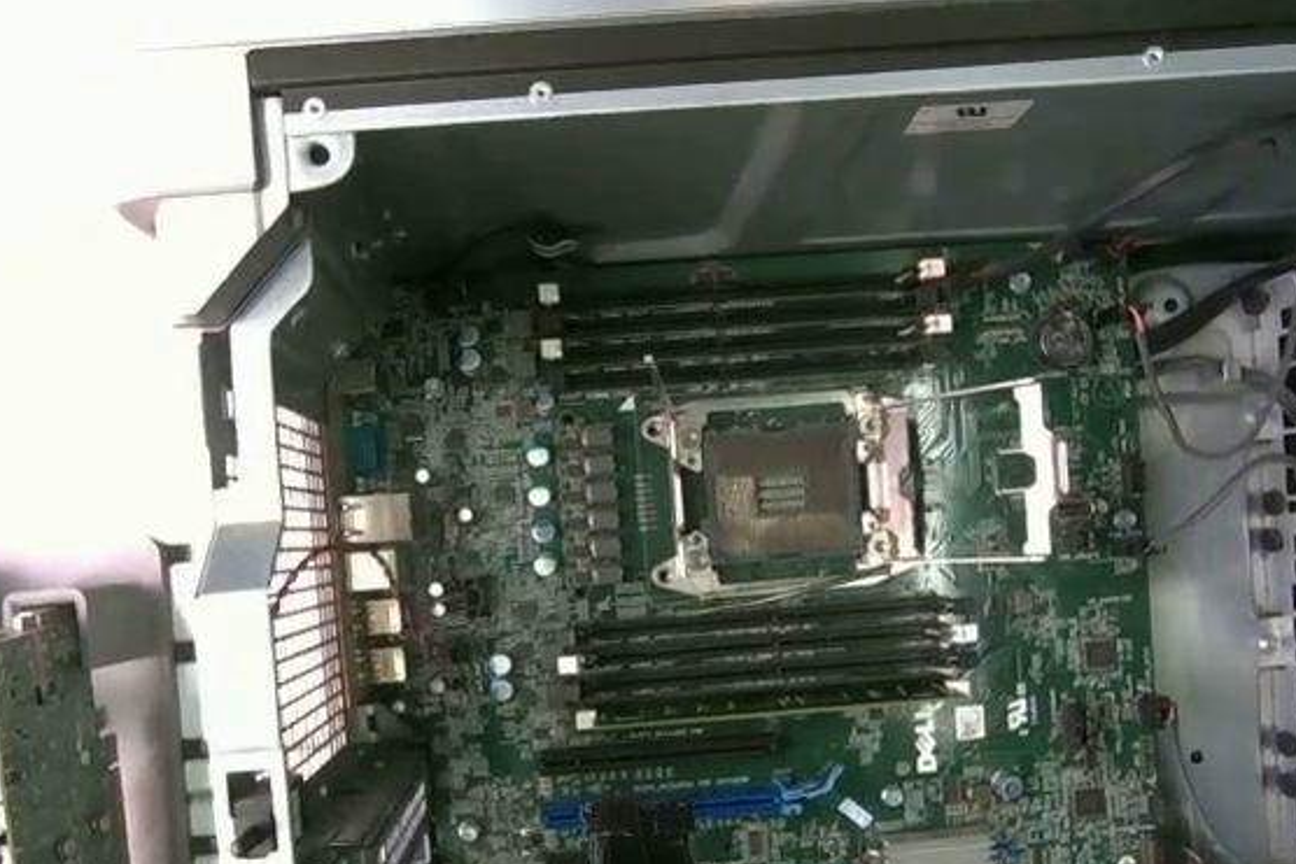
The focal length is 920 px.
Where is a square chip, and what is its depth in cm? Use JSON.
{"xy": [779, 487], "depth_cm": 35.1}
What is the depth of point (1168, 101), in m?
0.229
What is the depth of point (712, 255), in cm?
34.8
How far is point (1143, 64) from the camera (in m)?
0.207
